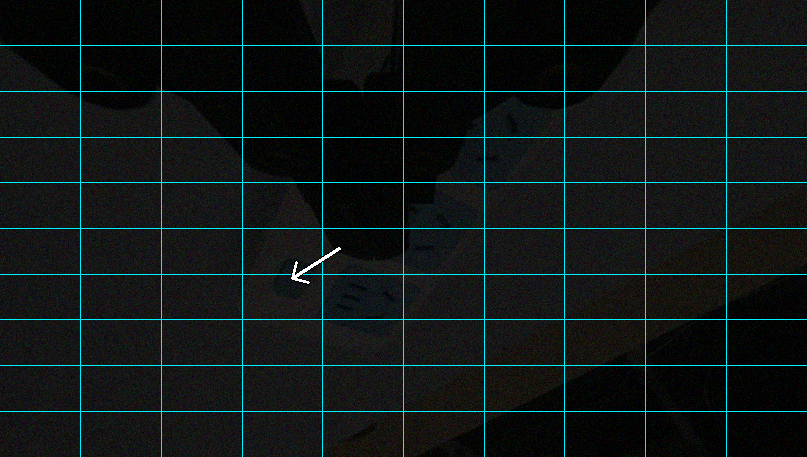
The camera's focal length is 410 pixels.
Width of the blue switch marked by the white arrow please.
About 1.2 cm across.
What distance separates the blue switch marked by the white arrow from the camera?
Its depth is about 16.2 cm.
